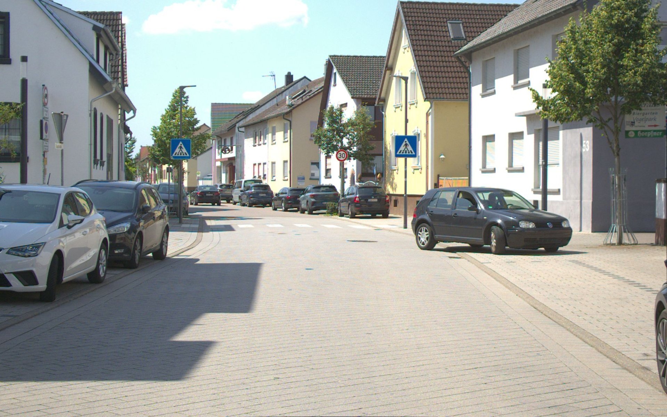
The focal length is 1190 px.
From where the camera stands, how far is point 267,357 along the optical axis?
34.1 feet

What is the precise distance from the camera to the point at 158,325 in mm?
12750

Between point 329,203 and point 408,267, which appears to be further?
point 329,203

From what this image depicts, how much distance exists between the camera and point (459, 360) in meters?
10.4

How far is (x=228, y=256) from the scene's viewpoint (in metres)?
24.4

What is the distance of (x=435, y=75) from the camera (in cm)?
5255

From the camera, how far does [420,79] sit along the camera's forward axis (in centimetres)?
5508

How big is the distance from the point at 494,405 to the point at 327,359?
2.05 metres

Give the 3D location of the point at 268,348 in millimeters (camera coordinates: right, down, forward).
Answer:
(-578, 1312, 10949)

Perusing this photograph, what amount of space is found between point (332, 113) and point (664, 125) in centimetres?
4602

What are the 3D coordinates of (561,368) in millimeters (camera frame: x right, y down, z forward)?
(1968, 1393, 10184)

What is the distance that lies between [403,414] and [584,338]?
5032mm

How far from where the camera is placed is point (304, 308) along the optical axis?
47.5 feet

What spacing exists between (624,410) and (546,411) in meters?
0.61

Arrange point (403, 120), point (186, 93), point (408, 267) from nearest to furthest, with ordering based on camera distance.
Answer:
point (408, 267) → point (186, 93) → point (403, 120)

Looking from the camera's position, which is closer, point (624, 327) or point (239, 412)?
point (239, 412)

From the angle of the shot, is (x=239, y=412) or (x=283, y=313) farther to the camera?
(x=283, y=313)

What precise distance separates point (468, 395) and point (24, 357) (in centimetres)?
410

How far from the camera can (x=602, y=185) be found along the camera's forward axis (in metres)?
34.5

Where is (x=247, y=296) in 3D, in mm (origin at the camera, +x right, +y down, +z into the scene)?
(-1117, 1219, 15827)

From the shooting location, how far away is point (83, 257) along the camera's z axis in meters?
16.0

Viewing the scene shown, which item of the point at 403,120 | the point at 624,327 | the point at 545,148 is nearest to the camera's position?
the point at 624,327

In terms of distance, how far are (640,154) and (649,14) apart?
7.56 m
